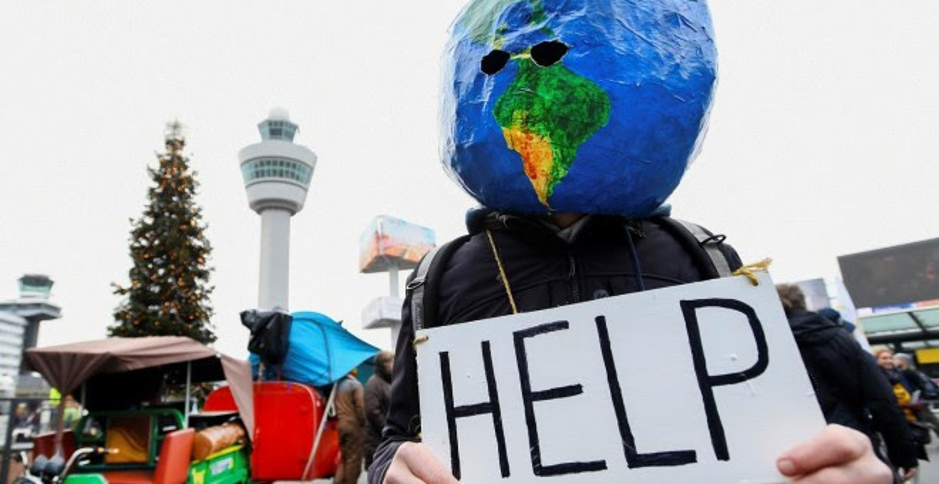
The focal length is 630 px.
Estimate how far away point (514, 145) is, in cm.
94.1
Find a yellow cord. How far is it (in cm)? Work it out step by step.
Pixel: (502, 272)
Edges: (487, 229), (517, 313)
Apparent span = √((517 − 487)² + (313 − 229)²) = 89 px
Actual span ≈ 14.7 cm
Depth = focal length × actual span / apparent span = 630 × 14.7 / 89 = 104.1 cm
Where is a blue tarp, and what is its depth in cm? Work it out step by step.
Pixel: (319, 352)
Edges: (251, 363), (376, 348)
Apparent span = √((376 − 251)² + (363 − 348)²) = 126 px
Actual span ≈ 93.0 cm
Depth = focal length × actual span / apparent span = 630 × 93.0 / 126 = 465.0 cm
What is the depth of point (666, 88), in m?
0.93
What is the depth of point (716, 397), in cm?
85.0
